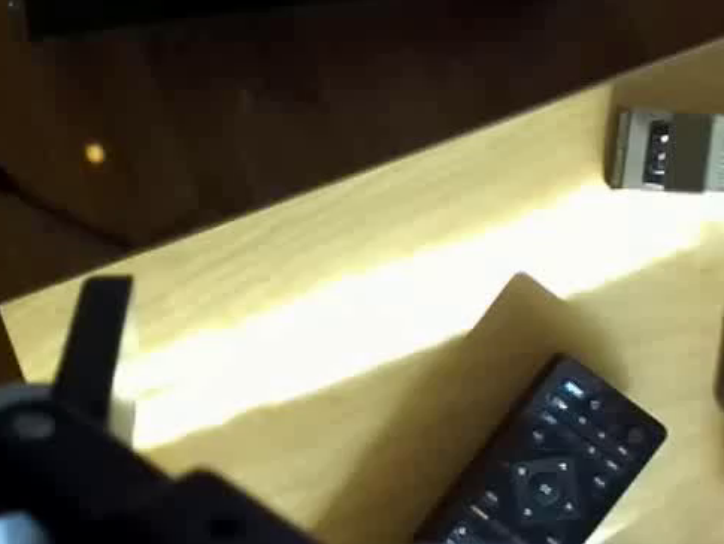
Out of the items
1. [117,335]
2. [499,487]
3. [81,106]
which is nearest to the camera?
[117,335]

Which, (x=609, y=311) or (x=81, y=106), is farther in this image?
(x=81, y=106)

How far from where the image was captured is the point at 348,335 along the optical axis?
0.484 meters

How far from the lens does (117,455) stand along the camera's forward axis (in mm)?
109

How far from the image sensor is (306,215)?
0.475 m

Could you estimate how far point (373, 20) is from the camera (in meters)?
1.208

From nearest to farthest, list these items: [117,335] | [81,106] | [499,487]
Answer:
[117,335], [499,487], [81,106]

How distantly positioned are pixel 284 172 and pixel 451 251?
747mm

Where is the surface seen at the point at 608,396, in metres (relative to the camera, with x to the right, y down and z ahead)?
(0.099, 0.050, 0.470)

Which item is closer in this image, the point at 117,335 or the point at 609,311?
the point at 117,335

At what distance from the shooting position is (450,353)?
48.9cm

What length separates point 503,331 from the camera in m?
0.490

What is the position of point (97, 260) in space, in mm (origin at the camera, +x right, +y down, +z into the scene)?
(-297, -12, 1210)

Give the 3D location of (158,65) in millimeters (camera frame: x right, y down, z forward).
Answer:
(-226, -230, 1192)

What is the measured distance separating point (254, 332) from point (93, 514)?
1.259ft

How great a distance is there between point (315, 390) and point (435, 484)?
0.219 ft

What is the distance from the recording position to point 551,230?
0.487 m

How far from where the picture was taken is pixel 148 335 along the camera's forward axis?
0.472m

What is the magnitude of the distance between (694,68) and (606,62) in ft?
2.530

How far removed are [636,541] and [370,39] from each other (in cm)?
80.4

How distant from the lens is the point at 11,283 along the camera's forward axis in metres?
1.207

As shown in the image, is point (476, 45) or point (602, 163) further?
point (476, 45)

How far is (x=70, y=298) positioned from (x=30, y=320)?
0.020 meters
